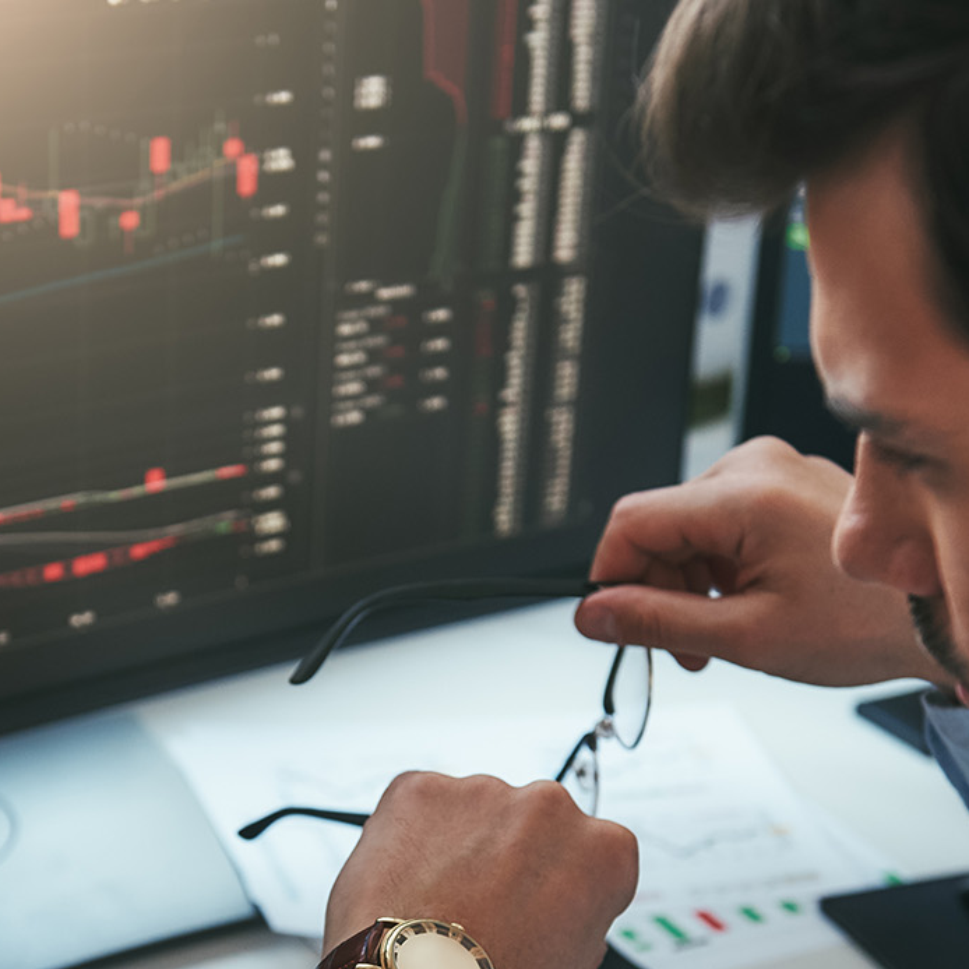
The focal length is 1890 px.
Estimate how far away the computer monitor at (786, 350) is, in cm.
135.9
